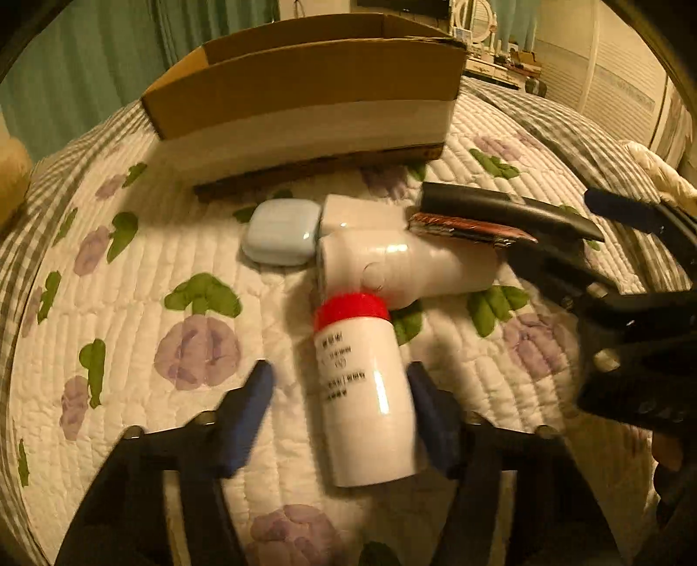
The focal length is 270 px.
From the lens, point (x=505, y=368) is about twelve centimetres away.
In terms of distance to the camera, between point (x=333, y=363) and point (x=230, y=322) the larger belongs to point (x=230, y=322).
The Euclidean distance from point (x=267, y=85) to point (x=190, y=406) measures eighteen centimetres.
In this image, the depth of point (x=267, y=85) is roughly eleven centimetres.
